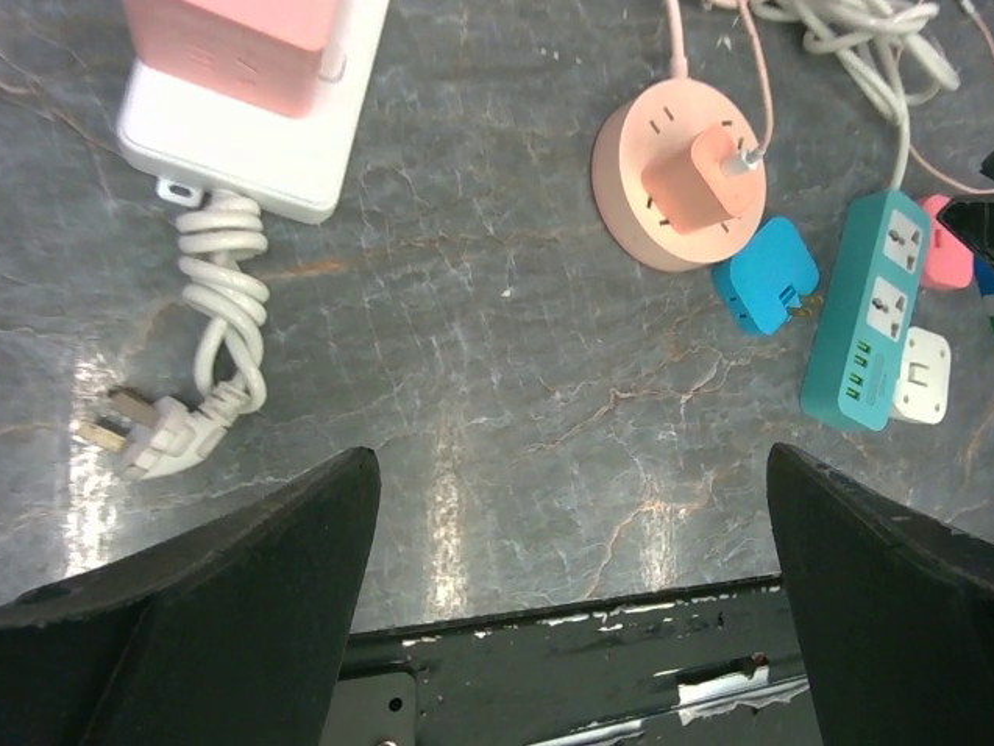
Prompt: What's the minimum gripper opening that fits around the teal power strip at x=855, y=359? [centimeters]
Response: 5.7 centimeters

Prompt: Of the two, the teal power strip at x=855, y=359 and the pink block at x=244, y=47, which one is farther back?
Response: The teal power strip

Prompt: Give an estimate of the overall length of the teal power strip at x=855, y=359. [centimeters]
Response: 16.0 centimeters

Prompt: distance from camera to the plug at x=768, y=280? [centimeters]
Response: 40.4 centimeters

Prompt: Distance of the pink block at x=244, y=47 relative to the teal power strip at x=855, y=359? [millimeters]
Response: 360 millimeters

